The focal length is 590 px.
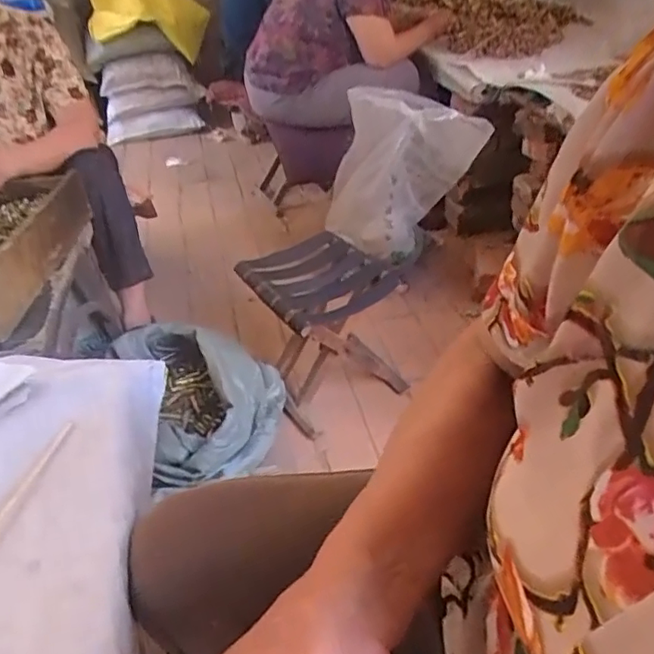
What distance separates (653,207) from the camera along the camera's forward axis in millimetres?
219

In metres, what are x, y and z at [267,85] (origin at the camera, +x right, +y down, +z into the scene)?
(-0.169, -0.686, 1.671)

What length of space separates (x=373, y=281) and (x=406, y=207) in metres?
0.366

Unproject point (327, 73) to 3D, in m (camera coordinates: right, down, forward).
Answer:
(0.001, -0.721, 1.673)

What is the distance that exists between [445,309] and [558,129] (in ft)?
1.682

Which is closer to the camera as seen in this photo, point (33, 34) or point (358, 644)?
point (358, 644)

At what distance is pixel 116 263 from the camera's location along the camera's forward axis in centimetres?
132.1

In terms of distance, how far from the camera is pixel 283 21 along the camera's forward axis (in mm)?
1751

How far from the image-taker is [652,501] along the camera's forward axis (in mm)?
192

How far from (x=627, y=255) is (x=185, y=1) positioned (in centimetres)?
270.0

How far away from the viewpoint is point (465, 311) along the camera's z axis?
1.575m

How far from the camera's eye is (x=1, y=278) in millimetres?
882

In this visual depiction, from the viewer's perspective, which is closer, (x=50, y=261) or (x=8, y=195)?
(x=50, y=261)

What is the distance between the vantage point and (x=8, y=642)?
1.178ft

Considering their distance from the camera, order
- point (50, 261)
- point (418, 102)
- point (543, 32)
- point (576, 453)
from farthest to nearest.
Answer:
point (543, 32) > point (418, 102) > point (50, 261) > point (576, 453)

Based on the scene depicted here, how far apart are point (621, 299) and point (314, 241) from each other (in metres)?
1.113

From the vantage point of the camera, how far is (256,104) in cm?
156.5

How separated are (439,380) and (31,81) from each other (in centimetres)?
125.0

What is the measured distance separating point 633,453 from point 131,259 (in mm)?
1302

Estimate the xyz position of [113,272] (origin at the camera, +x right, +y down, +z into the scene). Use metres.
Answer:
(-0.483, -0.122, 1.327)

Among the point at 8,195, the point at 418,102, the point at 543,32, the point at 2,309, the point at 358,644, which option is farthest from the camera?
the point at 543,32

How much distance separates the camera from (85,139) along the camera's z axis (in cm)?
135.8
